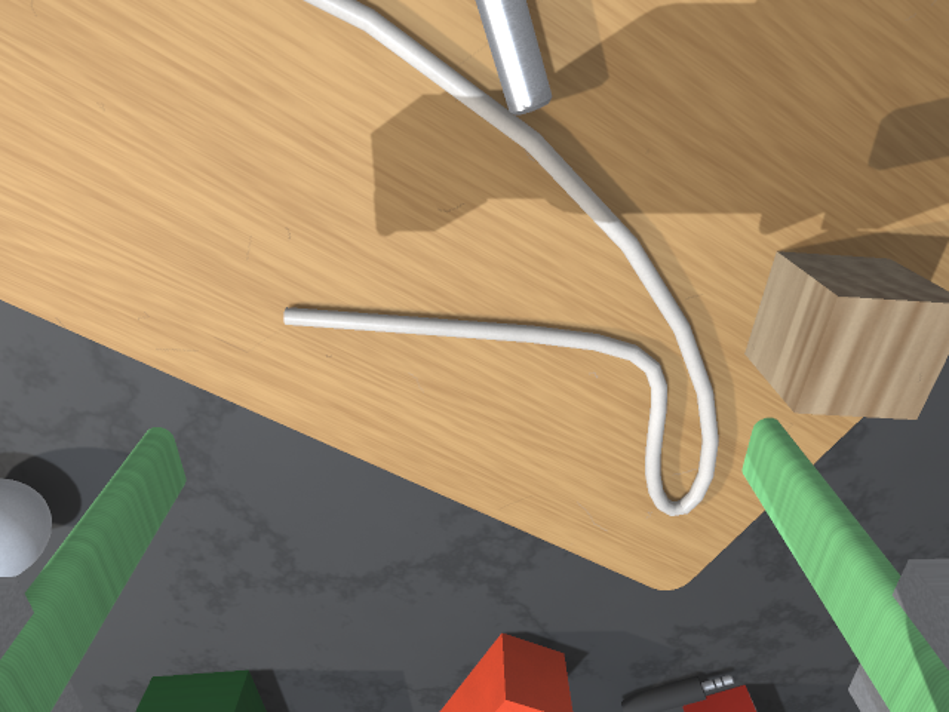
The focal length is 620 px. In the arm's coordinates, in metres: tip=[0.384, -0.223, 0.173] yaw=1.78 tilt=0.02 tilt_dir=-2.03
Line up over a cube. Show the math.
Cube: pixel (850, 335)
Spot straight below the gripper: (467, 271)
Offset right in the image ~ 0.099 m
Offset up in the image ~ -0.006 m
Image right, in the arm's axes = (cos(yaw), sin(yaw)) = (cos(1.78), sin(1.78)) = (-0.208, 0.978)
Image up, in the arm's axes = (-sin(yaw), cos(yaw)) = (-0.978, -0.208)
Move = offset right * image right + offset up * image up = 0.099 * (-0.208, 0.978) + (-0.006) * (-0.978, -0.208) = (-0.015, 0.098) m
New position = tip + move = (0.384, -0.223) + (-0.015, 0.098) = (0.369, -0.125) m
Length of the move = sqrt((-0.015)**2 + 0.098**2) = 0.099 m
Lined up to begin with (within 0.02 m)? 0.099 >= 0.02, so no
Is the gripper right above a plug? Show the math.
Plug: pixel (672, 694)
Spot straight below the gripper: (467, 271)
Offset right in the image ~ 0.090 m
Offset up in the image ~ -0.199 m
Image right, in the arm's axes = (cos(yaw), sin(yaw)) = (cos(1.78), sin(1.78)) = (-0.208, 0.978)
Image up, in the arm's axes = (-sin(yaw), cos(yaw)) = (-0.978, -0.208)
Move = offset right * image right + offset up * image up = 0.090 * (-0.208, 0.978) + (-0.199) * (-0.978, -0.208) = (0.176, 0.129) m
New position = tip + move = (0.384, -0.223) + (0.176, 0.129) = (0.560, -0.094) m
Length of the move = sqrt(0.176**2 + 0.129**2) = 0.218 m
Lined up (within 0.02 m)? 0.218 >= 0.02, so no
